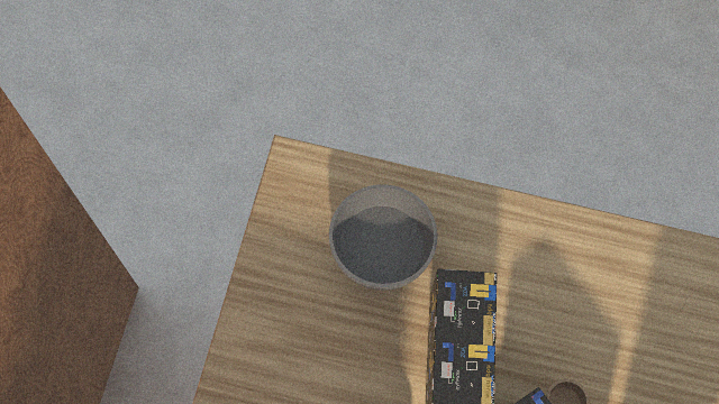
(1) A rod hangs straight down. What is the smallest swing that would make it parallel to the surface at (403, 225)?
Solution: About 90°
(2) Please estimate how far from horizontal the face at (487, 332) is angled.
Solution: About 0°
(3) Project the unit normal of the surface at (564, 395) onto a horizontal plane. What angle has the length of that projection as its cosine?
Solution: About 90°
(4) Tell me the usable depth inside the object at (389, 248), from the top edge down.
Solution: About 0.03 metres
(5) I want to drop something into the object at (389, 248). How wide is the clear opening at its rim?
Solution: About 0.09 metres
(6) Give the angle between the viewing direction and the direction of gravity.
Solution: About 21°
